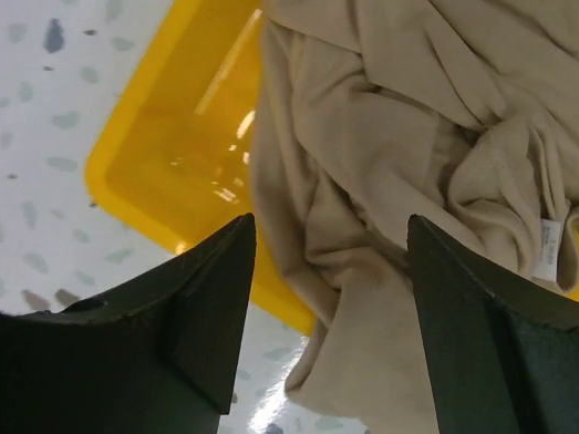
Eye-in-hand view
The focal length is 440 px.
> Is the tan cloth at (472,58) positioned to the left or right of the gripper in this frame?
Right
